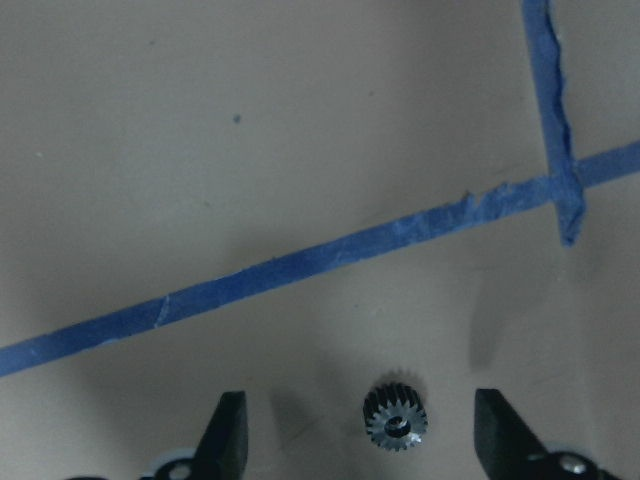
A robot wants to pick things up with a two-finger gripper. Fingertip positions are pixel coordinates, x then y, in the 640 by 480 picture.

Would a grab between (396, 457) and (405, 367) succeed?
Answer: Yes

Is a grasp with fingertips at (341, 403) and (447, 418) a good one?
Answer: Yes

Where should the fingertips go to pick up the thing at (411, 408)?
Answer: [[336, 429], [452, 397]]

